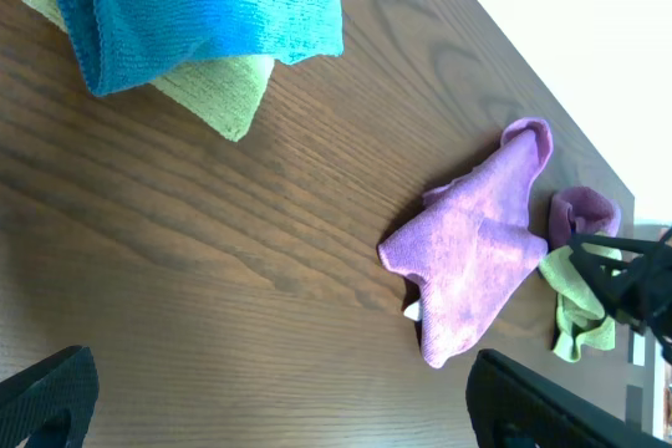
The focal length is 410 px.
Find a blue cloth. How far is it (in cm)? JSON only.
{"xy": [135, 36], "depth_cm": 14.9}
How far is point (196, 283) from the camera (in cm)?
22.9
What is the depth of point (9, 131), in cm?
17.5
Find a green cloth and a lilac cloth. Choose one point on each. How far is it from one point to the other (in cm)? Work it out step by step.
Green cloth: at (586, 330), depth ≈ 57.3 cm
Lilac cloth: at (583, 212), depth ≈ 55.2 cm
Gap across the image ≈ 17.0 cm
Depth gap = 57.3 - 55.2 = 2.1 cm
Straight-line distance = sqrt(gap across the image^2 + depth gap^2) = sqrt(17.0^2 + 2.1^2) = 17.1 cm
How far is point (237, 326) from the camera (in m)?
0.245
